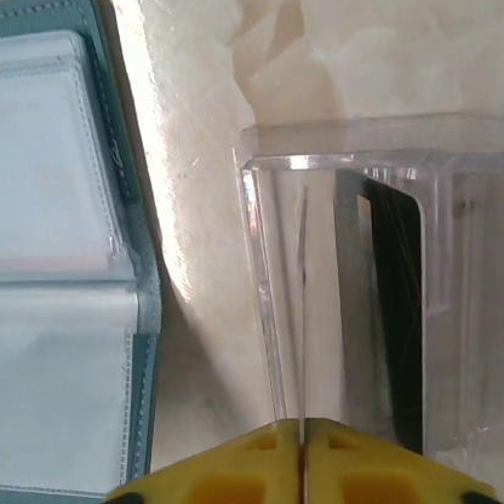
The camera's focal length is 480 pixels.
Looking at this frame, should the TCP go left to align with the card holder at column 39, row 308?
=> yes
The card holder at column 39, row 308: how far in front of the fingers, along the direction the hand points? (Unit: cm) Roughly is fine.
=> 6 centimetres
